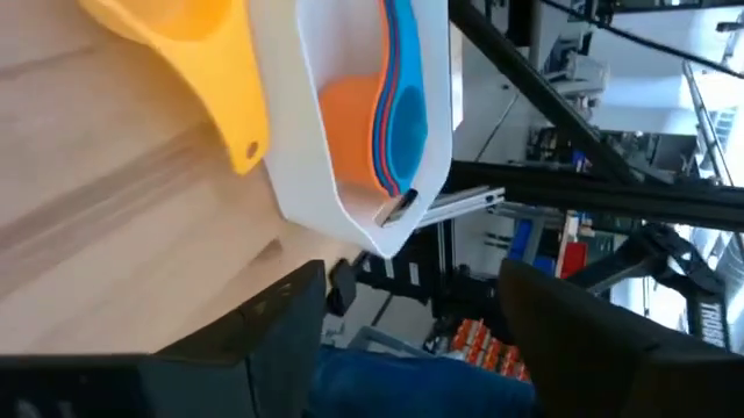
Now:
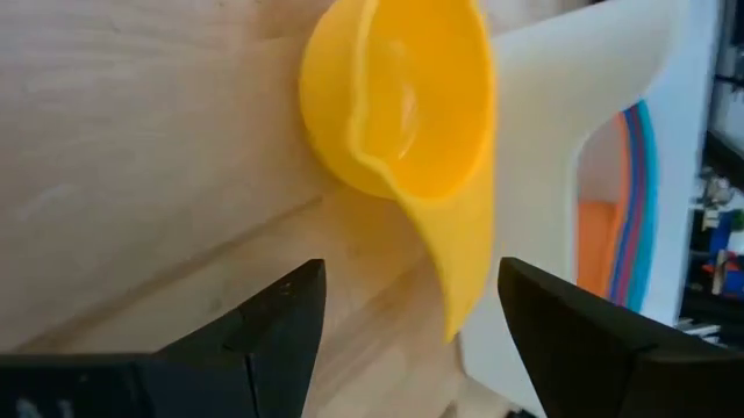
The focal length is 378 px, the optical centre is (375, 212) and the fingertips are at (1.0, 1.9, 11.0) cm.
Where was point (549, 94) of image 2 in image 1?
out of view
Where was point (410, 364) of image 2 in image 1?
[222, 200]
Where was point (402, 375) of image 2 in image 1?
[215, 208]
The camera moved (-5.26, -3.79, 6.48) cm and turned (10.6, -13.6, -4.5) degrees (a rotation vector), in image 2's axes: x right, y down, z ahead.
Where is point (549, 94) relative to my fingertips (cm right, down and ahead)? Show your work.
Same point in image 1: out of view, so can't triangulate
Estimated depth ≈ 12.3 cm
Right of the camera = (x − centre x) × depth ÷ focal length = (549 − 375) × 12.3 ÷ 378 = 5.7 cm
Down from the camera = (y − centre y) × depth ÷ focal length = (94 − 212) × 12.3 ÷ 378 = -3.8 cm
Offset = (right, down, depth) − fingertips = (5.7, -3.8, 12.3) − (1.0, 1.9, 11.0) = (4.7, -5.7, 1.3) cm
Between the fingers? no
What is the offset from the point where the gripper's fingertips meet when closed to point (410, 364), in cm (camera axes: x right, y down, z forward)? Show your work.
Same point in image 1: (222, 200)
Lens distortion: small
Without the rotation = (222, 200) rotated by (-10.6, 13.6, 4.5) degrees = (317, 261)
Shift in y = 261 − 364 = -103 px
Pixels from centre = 261 − 212 = 49 px
Depth = (focal length × move down − pixels from centre × move ahead) ÷ shift = (378 × (-3.79) − 49 × 6.48) ÷ (-103) = (-1432.62 − 317.52) ÷ (-103) = -1750.14 ÷ (-103) = 17.0 cm
Right of the camera = (x − centre x) × depth ÷ focal length = (410 − 375) × 17.0 ÷ 378 = 1.6 cm
Down from the camera = (y − centre y) × depth ÷ focal length = (364 − 212) × 17.0 ÷ 378 = 6.8 cm
Offset = (right, down, depth) − fingertips = (1.6, 6.8, 17.0) − (1.0, 1.9, 11.0) = (0.6, 4.9, 6.0) cm
Between the fingers? no
